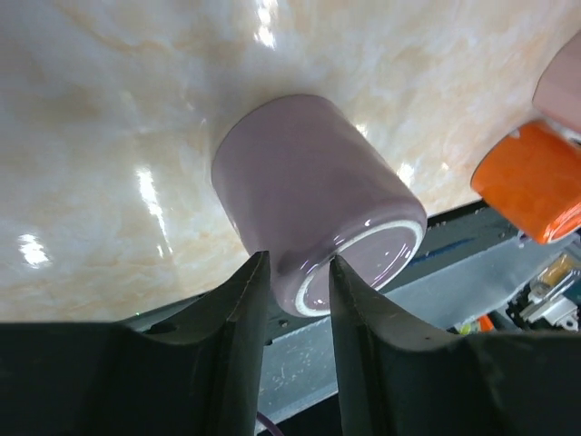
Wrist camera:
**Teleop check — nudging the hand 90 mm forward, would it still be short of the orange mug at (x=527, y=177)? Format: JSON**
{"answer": true}

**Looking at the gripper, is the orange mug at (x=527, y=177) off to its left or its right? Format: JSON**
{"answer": "right"}

